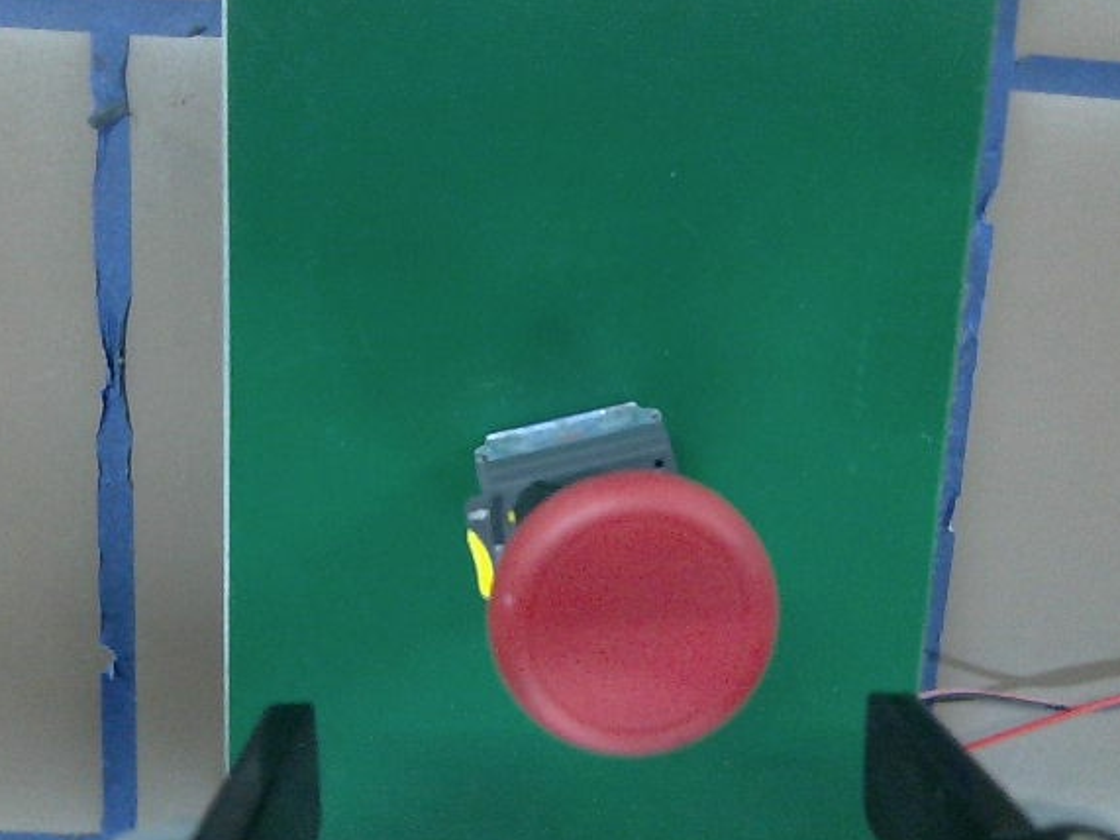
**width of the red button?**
0.046 meters

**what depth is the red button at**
0.143 meters

